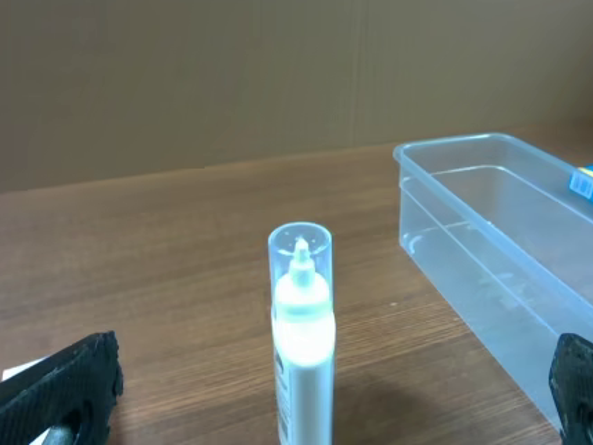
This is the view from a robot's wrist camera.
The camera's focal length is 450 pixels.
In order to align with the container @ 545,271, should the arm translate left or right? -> Right
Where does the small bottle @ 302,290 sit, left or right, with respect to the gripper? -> Left
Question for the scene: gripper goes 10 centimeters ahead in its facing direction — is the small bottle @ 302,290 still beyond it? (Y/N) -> N
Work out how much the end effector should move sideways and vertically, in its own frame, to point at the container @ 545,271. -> 0.114 meters right, then 0.073 meters down
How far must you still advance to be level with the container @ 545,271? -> About 0.133 meters
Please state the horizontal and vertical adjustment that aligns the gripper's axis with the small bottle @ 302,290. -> 0.014 meters left, then 0.043 meters down
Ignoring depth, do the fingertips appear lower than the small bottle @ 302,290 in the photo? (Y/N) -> Y
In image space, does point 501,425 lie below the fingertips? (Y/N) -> Y
